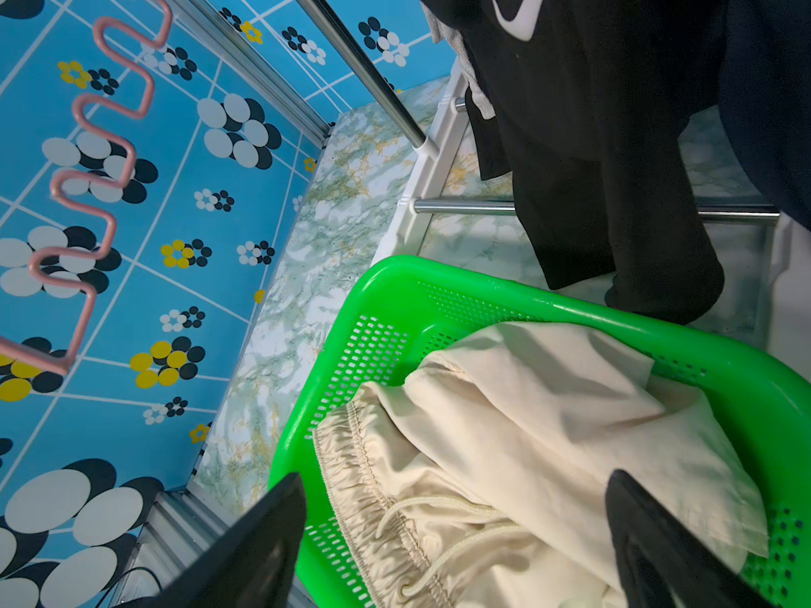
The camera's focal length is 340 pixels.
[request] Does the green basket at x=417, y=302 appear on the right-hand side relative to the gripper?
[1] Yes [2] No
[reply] [2]
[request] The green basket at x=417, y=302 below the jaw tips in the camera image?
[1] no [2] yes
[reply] [1]
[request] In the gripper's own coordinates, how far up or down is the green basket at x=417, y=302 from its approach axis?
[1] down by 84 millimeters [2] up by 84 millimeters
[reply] [1]
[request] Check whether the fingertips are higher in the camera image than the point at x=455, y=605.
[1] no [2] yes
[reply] [2]
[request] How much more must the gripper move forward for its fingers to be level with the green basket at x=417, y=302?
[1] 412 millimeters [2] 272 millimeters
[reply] [2]
